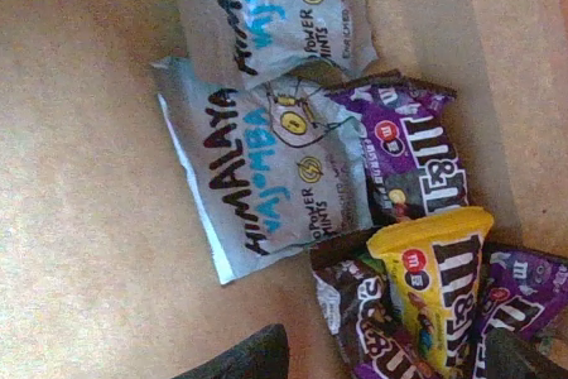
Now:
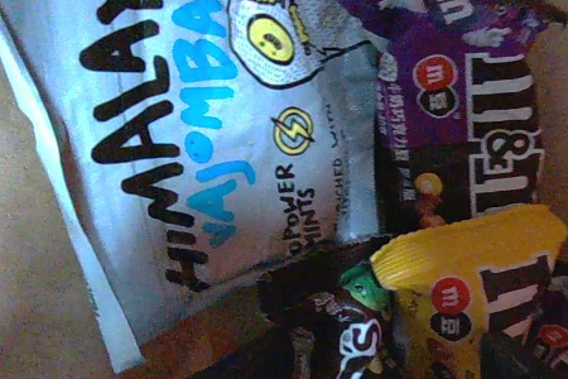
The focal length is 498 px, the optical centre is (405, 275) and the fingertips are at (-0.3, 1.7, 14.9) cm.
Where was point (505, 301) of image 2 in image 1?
[450, 263]
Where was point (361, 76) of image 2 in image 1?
[351, 136]
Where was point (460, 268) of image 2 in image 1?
[419, 244]
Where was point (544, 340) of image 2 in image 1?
[492, 297]
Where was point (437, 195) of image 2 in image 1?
[403, 203]
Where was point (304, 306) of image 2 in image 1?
[333, 268]
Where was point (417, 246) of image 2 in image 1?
[393, 233]
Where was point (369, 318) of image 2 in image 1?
[374, 275]
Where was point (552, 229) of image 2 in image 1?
[481, 219]
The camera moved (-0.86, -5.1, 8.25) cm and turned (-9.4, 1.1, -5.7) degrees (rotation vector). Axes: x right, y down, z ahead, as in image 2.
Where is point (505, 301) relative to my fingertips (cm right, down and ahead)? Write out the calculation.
Same point in image 1: (450, 263)
Lens distortion: small
Corrected for the turn = (450, 263) rotated by (9.4, -1.1, 5.7) degrees = (446, 185)
Parallax in y = 185 - 301 = -116 px
Pixels from centre = 185 - 275 = -90 px
Depth = (focal length * move down - pixels from centre * move ahead) / parallax = (498 * (-5.1) - (-90) * 8.25) / (-116) = (-2539.8 - (-742.5)) / (-116) = -1797.3 / (-116) = 15.5 cm
Right of the camera = (x - centre x) * depth / focal length = (505 - 405) * 15.5 / 498 = 3.1 cm
Down from the camera = (y - centre y) * depth / focal length = (301 - 275) * 15.5 / 498 = 0.8 cm
From the fingertips = (right, down, depth) - fingertips = (3.1, 0.8, 15.5) - (-0.3, 1.7, 14.9) = (3.4, -0.9, 0.6) cm
Between the fingers? maybe
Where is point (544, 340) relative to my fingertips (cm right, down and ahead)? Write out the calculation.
Same point in image 1: (492, 297)
Lens distortion: small
Corrected for the turn = (492, 297) rotated by (9.4, -1.1, 5.7) degrees = (484, 223)
Parallax in y = 223 - 340 = -117 px
Pixels from centre = 223 - 275 = -52 px
Depth = (focal length * move down - pixels from centre * move ahead) / parallax = (498 * (-5.1) - (-52) * 8.25) / (-117) = (-2539.8 - (-429)) / (-117) = -2110.8 / (-117) = 18.0 cm
Right of the camera = (x - centre x) * depth / focal length = (544 - 405) * 18.0 / 498 = 5.0 cm
Down from the camera = (y - centre y) * depth / focal length = (340 - 275) * 18.0 / 498 = 2.3 cm
From the fingertips = (right, down, depth) - fingertips = (5.0, 2.3, 18.0) - (-0.3, 1.7, 14.9) = (5.3, 0.6, 3.1) cm
Between the fingers? no
